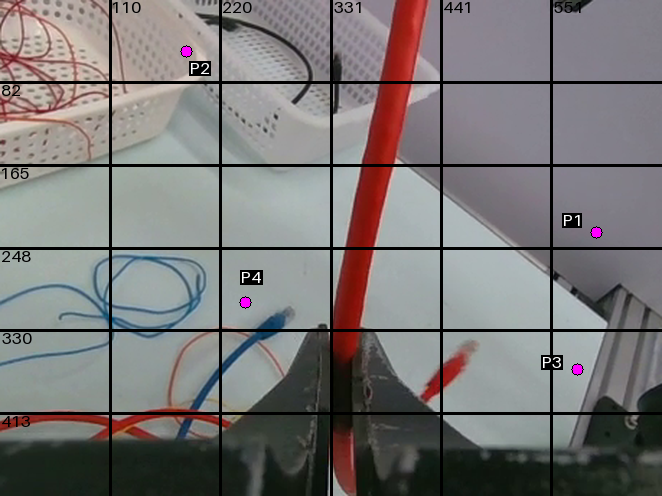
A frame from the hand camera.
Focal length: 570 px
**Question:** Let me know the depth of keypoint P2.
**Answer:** 22.0 inches

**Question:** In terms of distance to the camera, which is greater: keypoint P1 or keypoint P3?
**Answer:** keypoint P1

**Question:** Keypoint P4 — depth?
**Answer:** 19.2 inches

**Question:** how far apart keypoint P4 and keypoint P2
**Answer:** 10.1 inches

